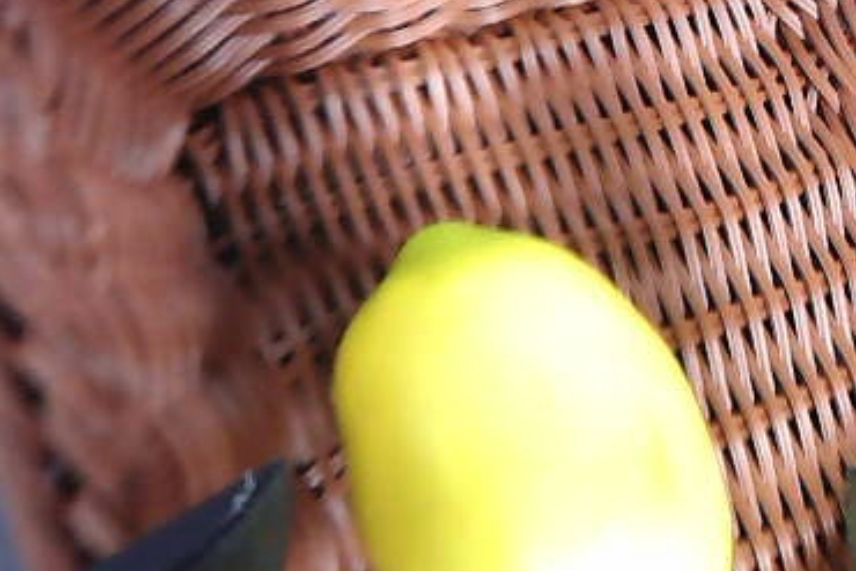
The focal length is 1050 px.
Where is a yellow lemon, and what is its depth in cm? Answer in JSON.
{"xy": [535, 475], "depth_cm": 14.8}
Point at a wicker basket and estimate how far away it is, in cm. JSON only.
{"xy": [787, 72], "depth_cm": 23.4}
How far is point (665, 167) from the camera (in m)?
0.221
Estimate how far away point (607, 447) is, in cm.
15.1
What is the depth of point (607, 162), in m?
0.218
